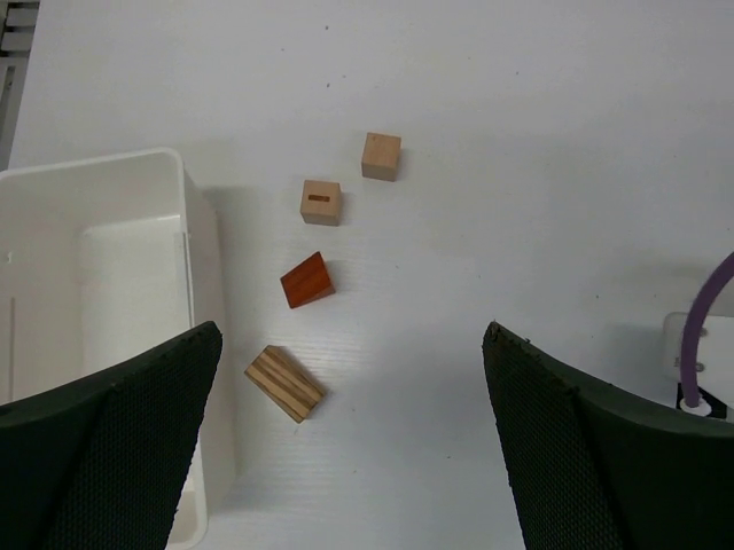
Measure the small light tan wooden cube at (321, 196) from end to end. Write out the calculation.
Real span ≈ 3.7 cm
Endpoints: (319, 224), (323, 181)
Apparent span = √((323 - 319)² + (224 - 181)²) = 43 px
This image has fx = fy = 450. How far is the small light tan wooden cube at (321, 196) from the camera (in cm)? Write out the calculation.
Depth = focal length · real span / apparent span = 450 · 3.7 / 43 = 38.7 cm
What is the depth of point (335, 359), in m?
0.381
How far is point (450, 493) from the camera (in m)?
0.358
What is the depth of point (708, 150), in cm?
41.1
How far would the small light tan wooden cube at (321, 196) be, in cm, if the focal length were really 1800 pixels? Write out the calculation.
Depth = focal length · real span / apparent span = 1800 · 3.7 / 43 = 154.9 cm
